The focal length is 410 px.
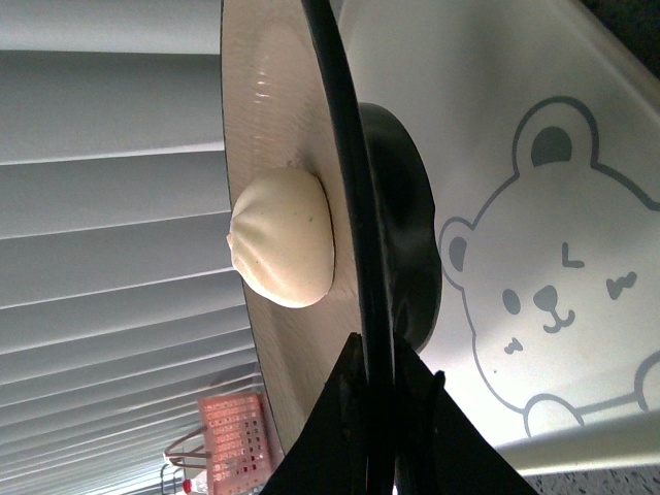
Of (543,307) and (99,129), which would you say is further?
(99,129)

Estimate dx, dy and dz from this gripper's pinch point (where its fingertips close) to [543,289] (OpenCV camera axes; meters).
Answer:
(0.067, -0.010, 0.042)

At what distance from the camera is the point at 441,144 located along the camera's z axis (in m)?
0.184

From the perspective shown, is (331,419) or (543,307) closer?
(331,419)

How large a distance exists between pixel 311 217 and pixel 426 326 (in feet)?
0.178

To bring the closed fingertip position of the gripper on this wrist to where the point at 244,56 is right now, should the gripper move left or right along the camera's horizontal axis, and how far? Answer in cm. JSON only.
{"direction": "left", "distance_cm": 4.6}

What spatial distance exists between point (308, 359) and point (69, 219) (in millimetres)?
376

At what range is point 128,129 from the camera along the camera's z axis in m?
0.365

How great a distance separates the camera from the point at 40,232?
443 mm

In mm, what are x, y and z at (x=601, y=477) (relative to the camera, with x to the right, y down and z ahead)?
(88, 73, 132)

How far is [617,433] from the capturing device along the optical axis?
0.398ft

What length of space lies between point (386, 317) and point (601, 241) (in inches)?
3.33

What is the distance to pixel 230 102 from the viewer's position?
0.215 m

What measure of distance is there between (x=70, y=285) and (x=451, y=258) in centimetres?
55.4

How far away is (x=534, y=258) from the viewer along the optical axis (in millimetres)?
144

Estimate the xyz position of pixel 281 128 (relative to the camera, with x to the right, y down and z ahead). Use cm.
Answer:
(-2.3, -5.7, 18.9)

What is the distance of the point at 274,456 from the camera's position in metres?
1.112

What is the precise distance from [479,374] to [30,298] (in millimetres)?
597

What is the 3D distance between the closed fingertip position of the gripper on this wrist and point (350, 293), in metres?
0.058

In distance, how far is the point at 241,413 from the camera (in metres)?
1.143

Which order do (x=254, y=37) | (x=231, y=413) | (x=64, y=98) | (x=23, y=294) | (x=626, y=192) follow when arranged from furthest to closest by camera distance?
(x=231, y=413)
(x=23, y=294)
(x=64, y=98)
(x=254, y=37)
(x=626, y=192)

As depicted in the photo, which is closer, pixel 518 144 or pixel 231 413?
pixel 518 144

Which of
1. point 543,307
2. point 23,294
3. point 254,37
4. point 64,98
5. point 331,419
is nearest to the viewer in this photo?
point 331,419

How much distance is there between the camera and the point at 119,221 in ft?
1.526

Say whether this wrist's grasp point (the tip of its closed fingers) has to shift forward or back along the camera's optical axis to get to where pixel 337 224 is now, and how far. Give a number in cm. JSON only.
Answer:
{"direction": "forward", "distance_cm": 5.1}

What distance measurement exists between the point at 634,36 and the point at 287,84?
11.4 centimetres

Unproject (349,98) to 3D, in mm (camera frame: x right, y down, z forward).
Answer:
(3, -26, 69)
